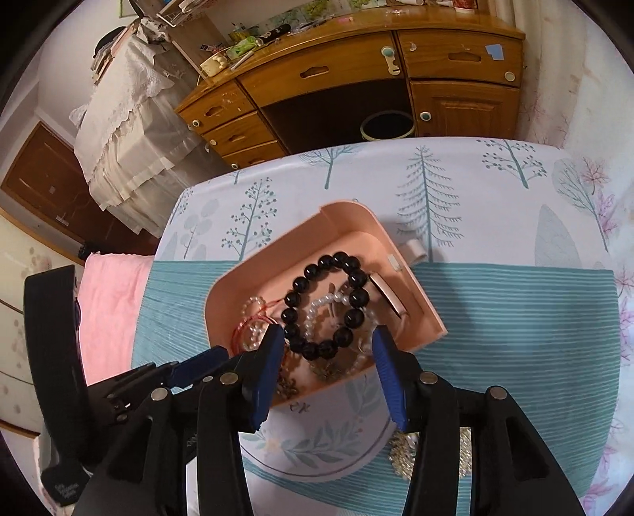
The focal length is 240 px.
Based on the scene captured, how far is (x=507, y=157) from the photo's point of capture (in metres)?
0.195

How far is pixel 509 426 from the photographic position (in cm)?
5.0

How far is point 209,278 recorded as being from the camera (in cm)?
28.8

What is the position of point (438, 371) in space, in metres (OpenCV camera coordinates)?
(0.085, 0.075, 0.161)

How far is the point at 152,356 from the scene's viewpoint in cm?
28.8

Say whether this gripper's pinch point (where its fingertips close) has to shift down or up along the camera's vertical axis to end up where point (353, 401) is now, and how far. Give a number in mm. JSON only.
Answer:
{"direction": "down", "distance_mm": 67}

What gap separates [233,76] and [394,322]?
2.697 feet

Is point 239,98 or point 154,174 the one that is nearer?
point 239,98

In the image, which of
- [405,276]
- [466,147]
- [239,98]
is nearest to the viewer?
[405,276]

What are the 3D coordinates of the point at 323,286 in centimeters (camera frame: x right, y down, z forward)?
(-0.4, 1.2, 22.1)

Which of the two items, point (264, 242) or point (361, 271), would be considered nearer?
point (361, 271)

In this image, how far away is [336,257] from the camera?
203 millimetres

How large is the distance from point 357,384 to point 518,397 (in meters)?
0.135

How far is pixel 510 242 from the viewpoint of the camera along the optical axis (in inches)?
6.70

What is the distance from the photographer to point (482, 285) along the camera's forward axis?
17.0cm

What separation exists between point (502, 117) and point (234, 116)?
0.897 metres

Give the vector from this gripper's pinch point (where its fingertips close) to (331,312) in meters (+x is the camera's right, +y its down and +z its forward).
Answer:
(0.002, -0.006, 0.061)

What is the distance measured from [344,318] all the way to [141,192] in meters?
1.516

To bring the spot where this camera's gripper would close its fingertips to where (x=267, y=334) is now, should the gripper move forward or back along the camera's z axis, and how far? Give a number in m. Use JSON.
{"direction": "back", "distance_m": 0.019}

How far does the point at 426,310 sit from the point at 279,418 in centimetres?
15.9

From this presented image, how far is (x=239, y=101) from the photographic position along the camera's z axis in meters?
0.638

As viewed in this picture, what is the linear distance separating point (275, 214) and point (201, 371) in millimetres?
194

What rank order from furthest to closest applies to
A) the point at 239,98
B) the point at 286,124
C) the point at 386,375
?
the point at 286,124 > the point at 239,98 > the point at 386,375

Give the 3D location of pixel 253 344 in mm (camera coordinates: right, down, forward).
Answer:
(-72, 69, 219)

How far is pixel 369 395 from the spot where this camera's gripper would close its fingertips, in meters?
0.082

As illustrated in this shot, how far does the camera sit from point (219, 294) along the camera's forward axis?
222mm

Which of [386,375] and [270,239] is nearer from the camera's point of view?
[386,375]
